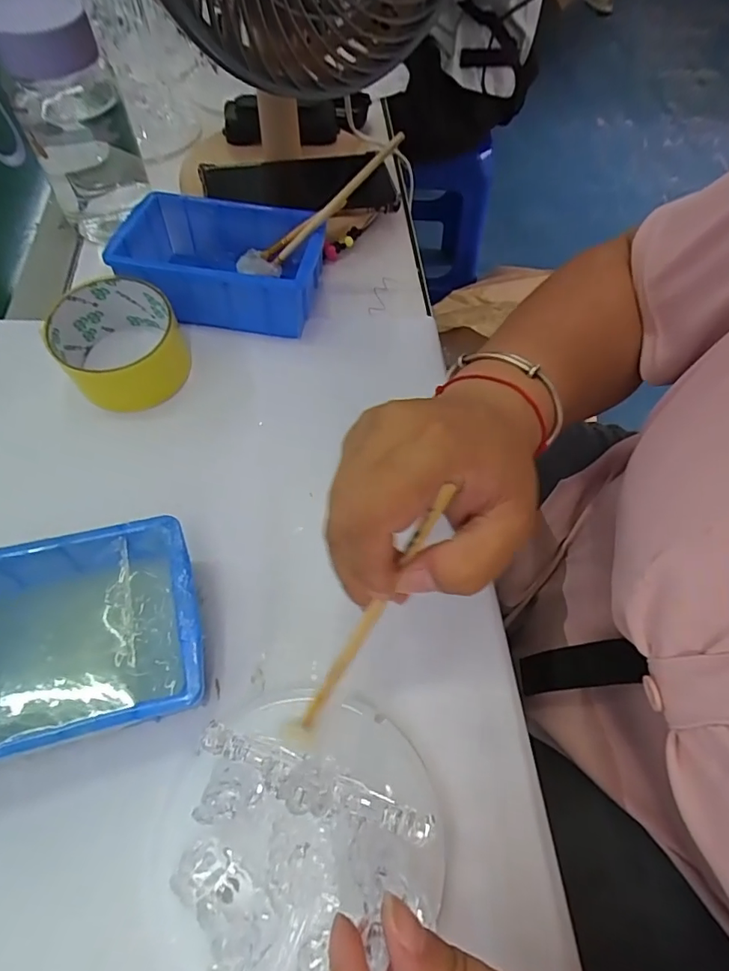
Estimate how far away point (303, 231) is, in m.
0.357
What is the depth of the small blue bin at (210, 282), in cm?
39.0
